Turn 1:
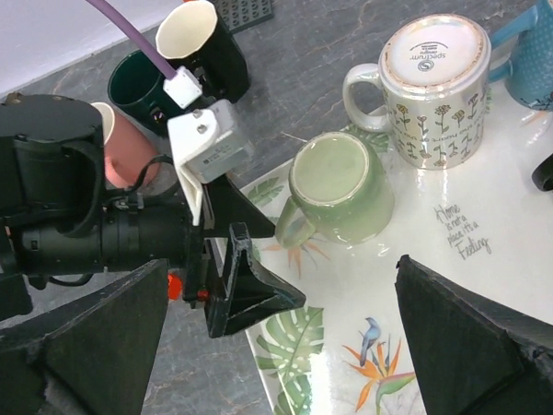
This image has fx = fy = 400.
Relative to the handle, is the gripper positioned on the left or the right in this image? left
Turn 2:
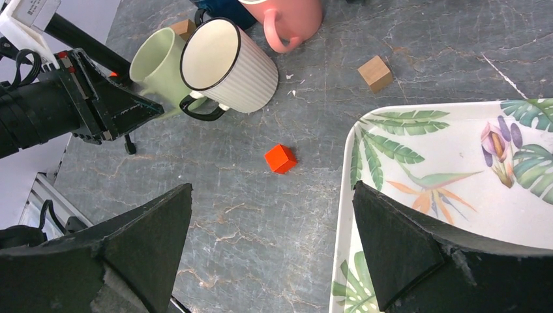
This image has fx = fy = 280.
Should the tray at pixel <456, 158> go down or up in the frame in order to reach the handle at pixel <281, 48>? up
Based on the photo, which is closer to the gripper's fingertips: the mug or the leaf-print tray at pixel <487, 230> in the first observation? the mug
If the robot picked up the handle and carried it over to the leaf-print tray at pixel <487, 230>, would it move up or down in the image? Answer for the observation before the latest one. down
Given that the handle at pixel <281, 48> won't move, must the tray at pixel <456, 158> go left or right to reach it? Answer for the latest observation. left
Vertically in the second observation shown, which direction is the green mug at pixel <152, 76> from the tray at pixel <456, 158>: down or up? up
